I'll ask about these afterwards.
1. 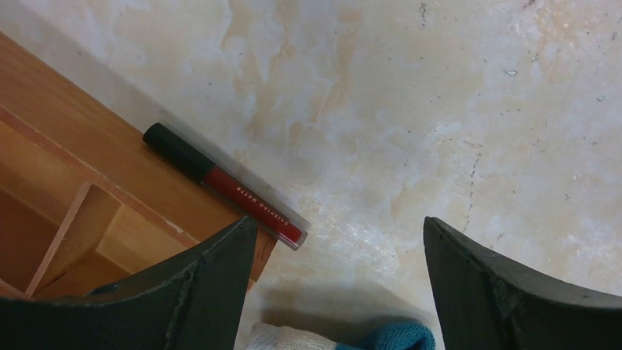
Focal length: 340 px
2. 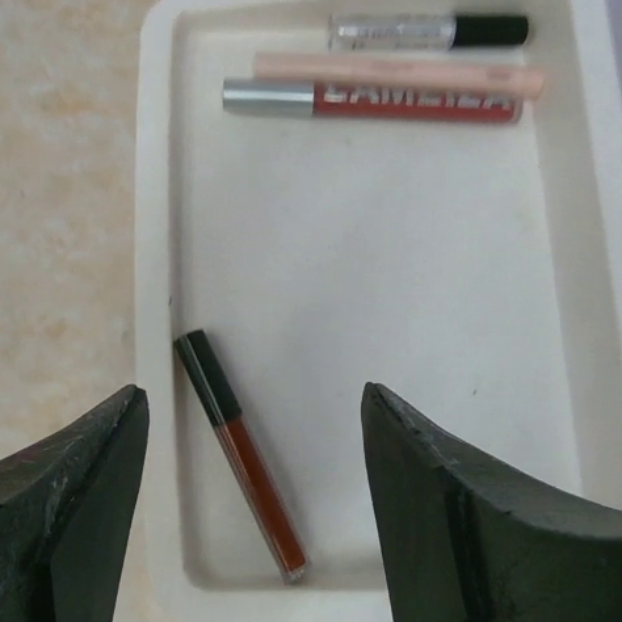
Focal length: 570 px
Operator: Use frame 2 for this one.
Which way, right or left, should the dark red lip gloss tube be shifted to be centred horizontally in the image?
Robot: Right
